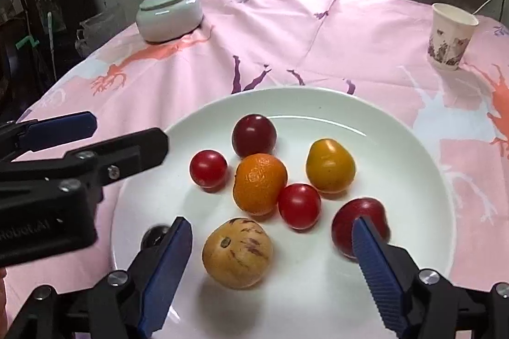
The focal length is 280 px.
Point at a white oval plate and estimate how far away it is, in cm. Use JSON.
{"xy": [309, 326], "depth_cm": 15.4}
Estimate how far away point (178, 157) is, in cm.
25.1
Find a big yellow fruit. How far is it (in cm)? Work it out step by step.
Position in the image: (330, 164)
Opposite edges: (310, 148), (348, 186)
Size in pixels = √((348 − 310)² + (186 − 148)²) = 54 px
Actual size ≈ 4.1 cm
Distance from the camera = focal length × actual size / size in pixels = 280 × 4.1 / 54 = 21.3 cm
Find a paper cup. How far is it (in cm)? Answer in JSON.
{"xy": [453, 29], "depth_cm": 29.8}
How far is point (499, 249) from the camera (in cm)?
16.6
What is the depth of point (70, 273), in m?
0.187
